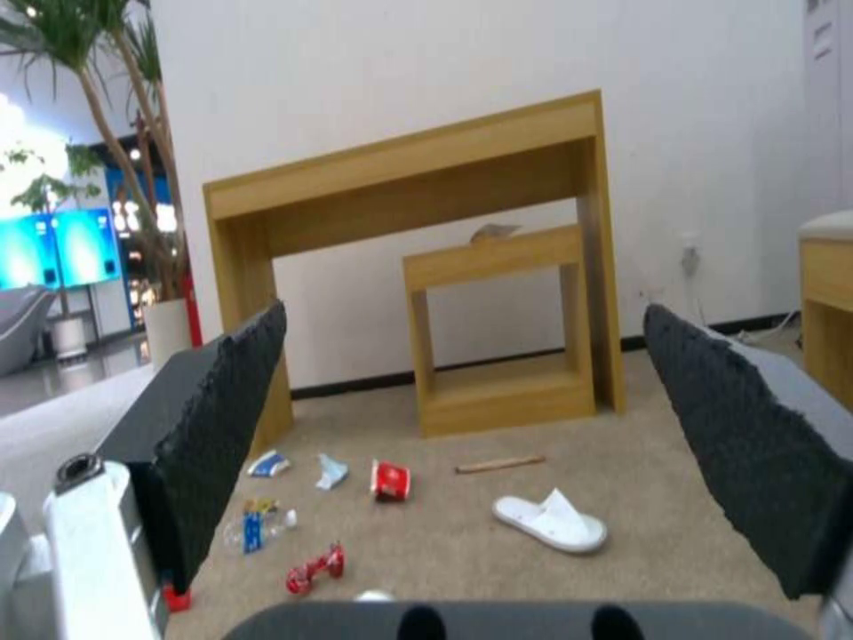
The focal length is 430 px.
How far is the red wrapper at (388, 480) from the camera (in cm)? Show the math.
Actual span ≈ 10.4 cm
Edges: (372, 479), (410, 483)
Span in pixels = √((410 - 372)² + (483 - 479)²) = 38 px
Distance = focal length × actual span / span in pixels = 430 × 10.4 / 38 = 117.7 cm
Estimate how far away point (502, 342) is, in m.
2.05
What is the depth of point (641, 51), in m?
1.86
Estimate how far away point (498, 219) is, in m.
2.01
